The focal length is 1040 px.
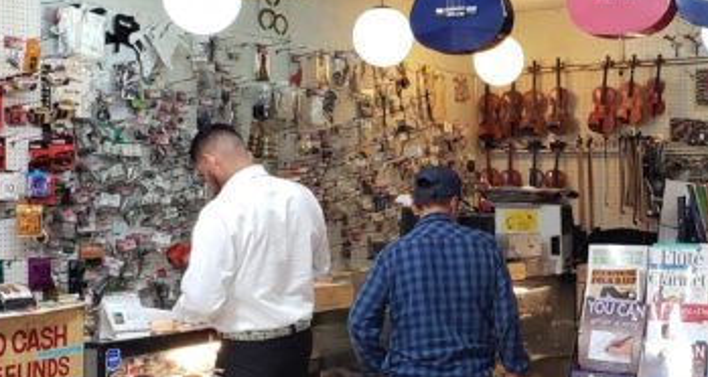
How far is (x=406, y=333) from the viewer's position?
376cm

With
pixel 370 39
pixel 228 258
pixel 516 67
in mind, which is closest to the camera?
pixel 228 258

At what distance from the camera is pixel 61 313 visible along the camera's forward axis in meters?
3.57

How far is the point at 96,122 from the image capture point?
5742mm

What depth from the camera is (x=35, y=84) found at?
211 inches

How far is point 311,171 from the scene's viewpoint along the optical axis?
7.02 metres

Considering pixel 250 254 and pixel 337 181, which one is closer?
pixel 250 254

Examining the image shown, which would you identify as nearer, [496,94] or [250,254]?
[250,254]

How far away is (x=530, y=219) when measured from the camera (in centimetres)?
574

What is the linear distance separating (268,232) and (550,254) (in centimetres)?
236

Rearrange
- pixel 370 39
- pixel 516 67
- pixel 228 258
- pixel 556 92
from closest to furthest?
1. pixel 228 258
2. pixel 370 39
3. pixel 516 67
4. pixel 556 92

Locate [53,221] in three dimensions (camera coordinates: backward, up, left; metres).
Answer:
(-5.54, -0.17, 1.50)

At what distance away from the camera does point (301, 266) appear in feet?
12.8

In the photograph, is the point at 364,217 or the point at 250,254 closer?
the point at 250,254

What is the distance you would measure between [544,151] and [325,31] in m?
2.32

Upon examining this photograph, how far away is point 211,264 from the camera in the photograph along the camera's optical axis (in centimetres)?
372

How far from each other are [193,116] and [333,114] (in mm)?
1260

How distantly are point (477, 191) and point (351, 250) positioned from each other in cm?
136

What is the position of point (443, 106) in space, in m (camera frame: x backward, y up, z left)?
(-8.50, 0.67, -0.74)

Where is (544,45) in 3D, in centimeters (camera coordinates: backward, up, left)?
(-873, 122, -162)

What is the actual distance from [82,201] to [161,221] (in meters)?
0.55

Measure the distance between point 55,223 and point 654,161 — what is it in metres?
4.50

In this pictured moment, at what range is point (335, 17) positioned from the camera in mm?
7546
